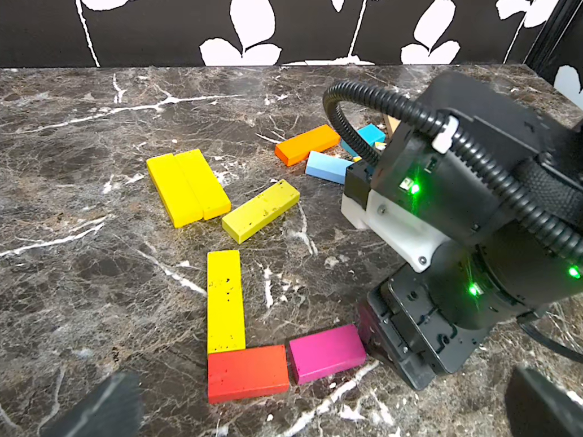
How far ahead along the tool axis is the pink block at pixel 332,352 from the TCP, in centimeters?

15.3 cm

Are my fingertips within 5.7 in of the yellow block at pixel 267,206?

no

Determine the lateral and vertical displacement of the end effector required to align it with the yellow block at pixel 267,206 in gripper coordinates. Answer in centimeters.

left 5.3 cm, then down 12.9 cm

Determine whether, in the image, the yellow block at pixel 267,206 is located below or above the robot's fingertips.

above

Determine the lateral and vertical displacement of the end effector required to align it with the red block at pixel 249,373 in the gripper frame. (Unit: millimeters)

left 51 mm, then down 170 mm

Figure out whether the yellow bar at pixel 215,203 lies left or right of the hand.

left

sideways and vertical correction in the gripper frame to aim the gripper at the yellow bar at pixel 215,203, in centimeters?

left 10.7 cm, then down 12.1 cm

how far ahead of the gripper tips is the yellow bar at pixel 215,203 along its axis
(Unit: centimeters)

28.1 cm

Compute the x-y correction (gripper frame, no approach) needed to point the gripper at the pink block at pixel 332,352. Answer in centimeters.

right 1.3 cm, then down 17.6 cm

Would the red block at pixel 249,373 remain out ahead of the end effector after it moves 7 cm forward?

yes

